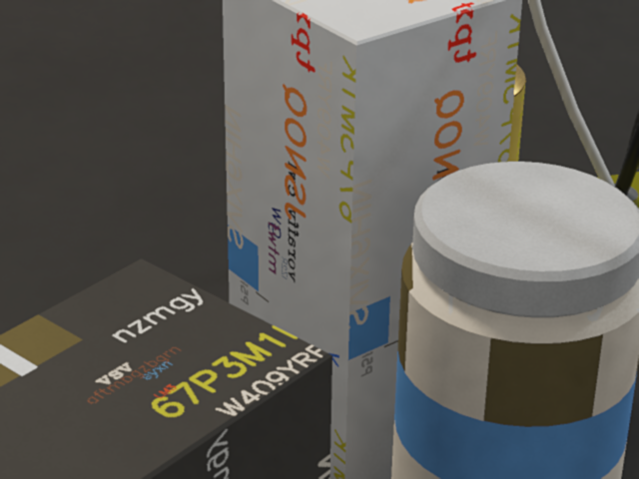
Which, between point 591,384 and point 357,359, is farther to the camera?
point 357,359

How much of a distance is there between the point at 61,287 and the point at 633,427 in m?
0.256

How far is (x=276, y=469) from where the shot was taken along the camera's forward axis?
1.141 ft

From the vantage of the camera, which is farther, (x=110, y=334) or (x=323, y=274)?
(x=323, y=274)

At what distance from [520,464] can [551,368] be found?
3.4 centimetres

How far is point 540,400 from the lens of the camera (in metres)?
0.418

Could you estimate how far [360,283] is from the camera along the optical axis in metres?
0.486

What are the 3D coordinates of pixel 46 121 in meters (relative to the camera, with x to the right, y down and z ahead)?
(-0.146, -0.063, 0.810)

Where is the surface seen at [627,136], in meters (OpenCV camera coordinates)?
(0.164, -0.055, 0.803)

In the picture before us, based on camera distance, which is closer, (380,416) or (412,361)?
(412,361)

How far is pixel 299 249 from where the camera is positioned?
50.1 cm

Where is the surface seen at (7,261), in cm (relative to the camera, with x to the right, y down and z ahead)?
(-14.2, 1.0, 68.8)

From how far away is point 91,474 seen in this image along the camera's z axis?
311 millimetres

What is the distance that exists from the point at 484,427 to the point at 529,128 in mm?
405

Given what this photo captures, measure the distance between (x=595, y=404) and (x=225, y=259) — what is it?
0.967 feet

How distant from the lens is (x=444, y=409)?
431 millimetres

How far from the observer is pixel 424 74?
46.2 cm

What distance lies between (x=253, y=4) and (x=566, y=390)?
0.158m

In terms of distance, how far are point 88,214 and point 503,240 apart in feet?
1.150

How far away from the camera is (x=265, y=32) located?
1.565 ft

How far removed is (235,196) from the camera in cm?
52.5

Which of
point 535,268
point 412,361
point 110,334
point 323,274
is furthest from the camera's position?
point 323,274

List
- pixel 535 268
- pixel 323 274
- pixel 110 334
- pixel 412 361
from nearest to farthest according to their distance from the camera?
1. pixel 110 334
2. pixel 535 268
3. pixel 412 361
4. pixel 323 274
